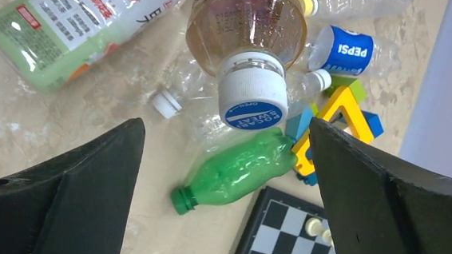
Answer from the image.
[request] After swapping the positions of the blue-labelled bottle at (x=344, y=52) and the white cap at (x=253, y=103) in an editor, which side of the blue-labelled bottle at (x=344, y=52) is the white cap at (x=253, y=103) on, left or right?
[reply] right
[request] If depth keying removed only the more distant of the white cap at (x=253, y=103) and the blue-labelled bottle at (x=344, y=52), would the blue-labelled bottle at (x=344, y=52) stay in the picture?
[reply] no
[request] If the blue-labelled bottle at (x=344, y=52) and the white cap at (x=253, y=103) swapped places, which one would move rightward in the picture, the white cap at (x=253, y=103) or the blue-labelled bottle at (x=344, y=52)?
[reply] the white cap
